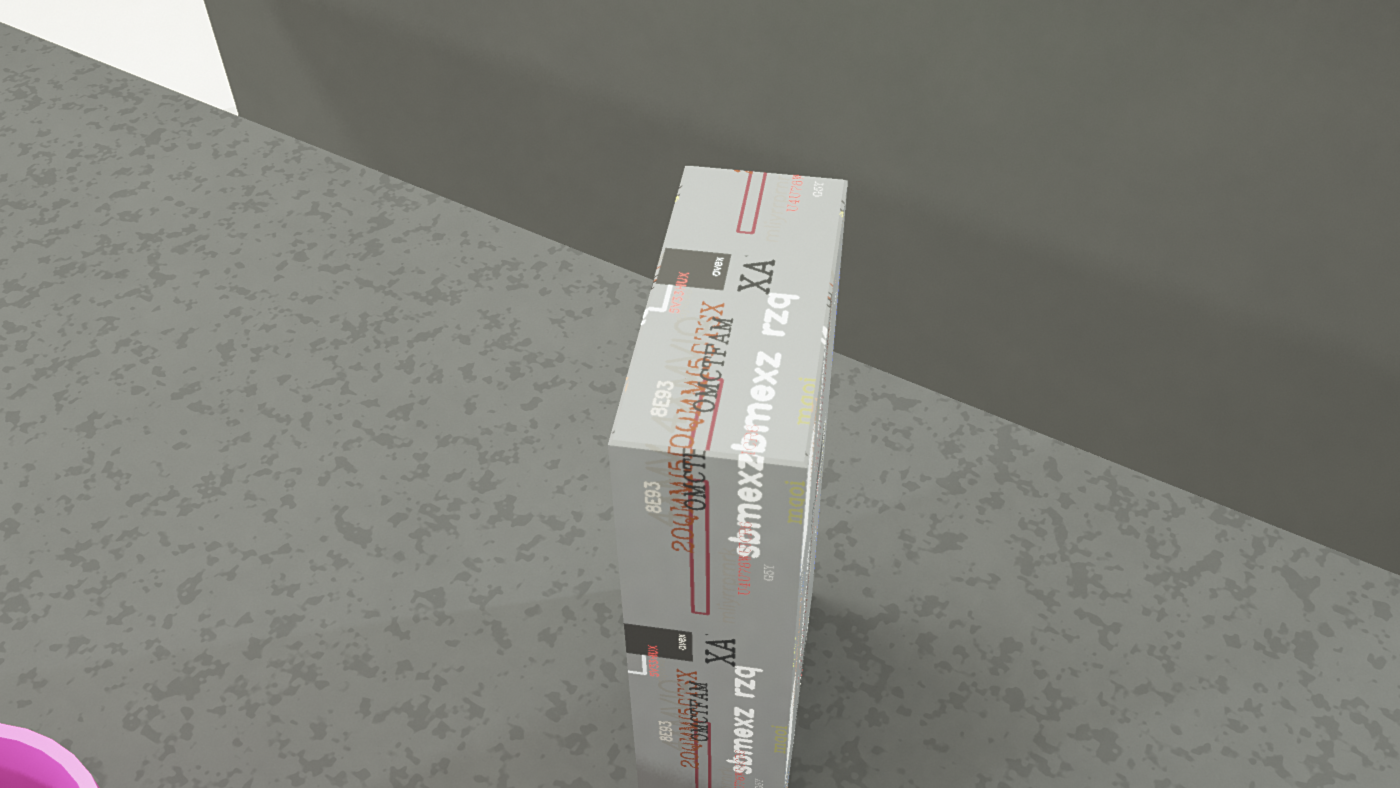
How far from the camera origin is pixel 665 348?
279 millimetres

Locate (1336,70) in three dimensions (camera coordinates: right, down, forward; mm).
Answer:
(286, -146, 609)

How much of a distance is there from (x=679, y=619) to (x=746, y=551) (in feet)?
0.103

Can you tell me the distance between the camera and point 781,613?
293 mm

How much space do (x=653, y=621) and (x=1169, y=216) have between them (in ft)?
1.624

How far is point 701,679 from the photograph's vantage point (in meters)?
0.318

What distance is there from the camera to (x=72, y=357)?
0.517 meters

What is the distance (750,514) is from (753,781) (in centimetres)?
11.0

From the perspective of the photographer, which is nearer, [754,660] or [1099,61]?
[754,660]

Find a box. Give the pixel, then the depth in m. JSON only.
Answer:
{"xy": [726, 474], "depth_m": 0.262}

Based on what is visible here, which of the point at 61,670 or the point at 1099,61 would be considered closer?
the point at 61,670

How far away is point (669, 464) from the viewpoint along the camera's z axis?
263mm

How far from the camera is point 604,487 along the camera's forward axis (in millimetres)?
470

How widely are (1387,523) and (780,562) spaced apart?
60.2 cm

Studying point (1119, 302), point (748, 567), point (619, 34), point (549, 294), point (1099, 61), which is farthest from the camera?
point (619, 34)

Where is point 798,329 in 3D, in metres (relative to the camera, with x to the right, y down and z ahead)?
(0.021, -0.013, 0.282)

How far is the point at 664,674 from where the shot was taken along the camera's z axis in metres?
0.319

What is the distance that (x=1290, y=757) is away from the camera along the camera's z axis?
15.63 inches
